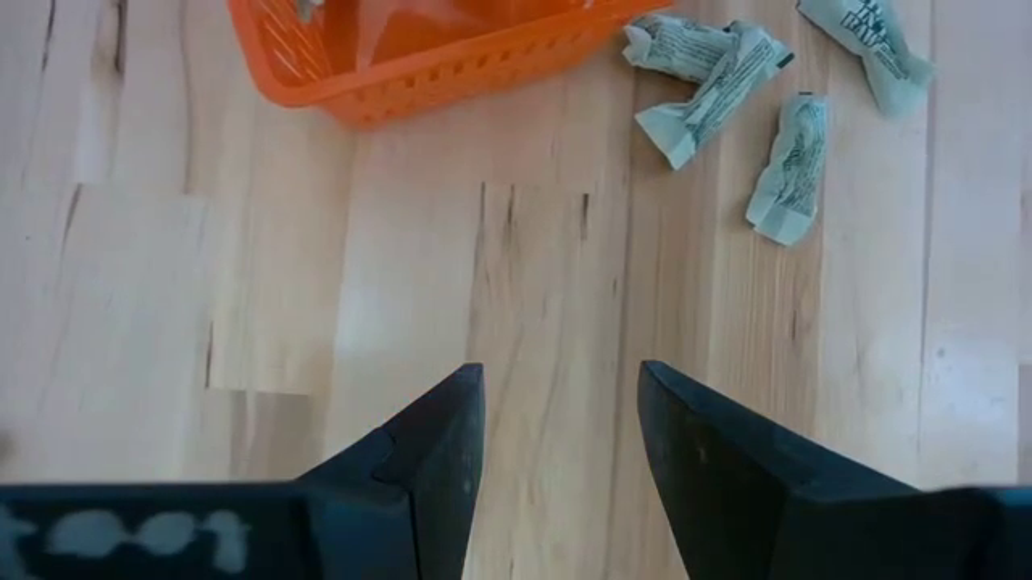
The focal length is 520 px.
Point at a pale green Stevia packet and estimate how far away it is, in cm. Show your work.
Position in the image: (679, 123)
Edges: (656, 144), (769, 36)
Span in the image = √((769 − 656)² + (144 − 36)²) = 156 px
True span ≈ 5.3 cm
Depth = focal length × true span / span in the image = 520 × 5.3 / 156 = 17.7 cm
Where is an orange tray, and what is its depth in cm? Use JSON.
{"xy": [442, 58], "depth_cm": 12.7}
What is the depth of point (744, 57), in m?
0.18
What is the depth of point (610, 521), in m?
0.18
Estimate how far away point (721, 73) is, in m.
0.18
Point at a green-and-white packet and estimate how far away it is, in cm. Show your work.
Position in the image: (782, 203)
Edges: (772, 239), (822, 97)
Span in the image = √((822 − 772)² + (239 − 97)²) = 151 px
True span ≈ 5.5 cm
Depth = focal length × true span / span in the image = 520 × 5.5 / 151 = 18.9 cm
